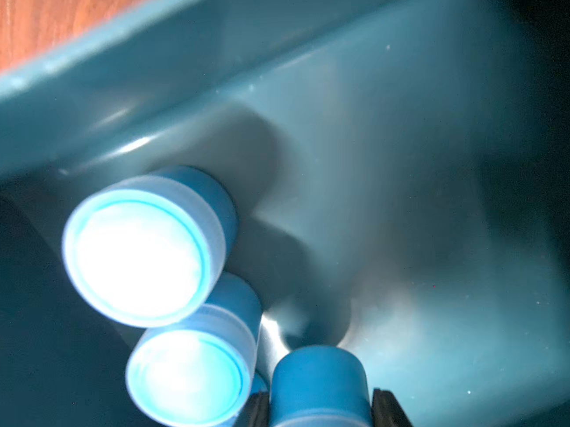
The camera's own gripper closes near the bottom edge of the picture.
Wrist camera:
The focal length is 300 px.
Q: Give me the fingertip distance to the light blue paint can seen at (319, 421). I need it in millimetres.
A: roughly 21 mm
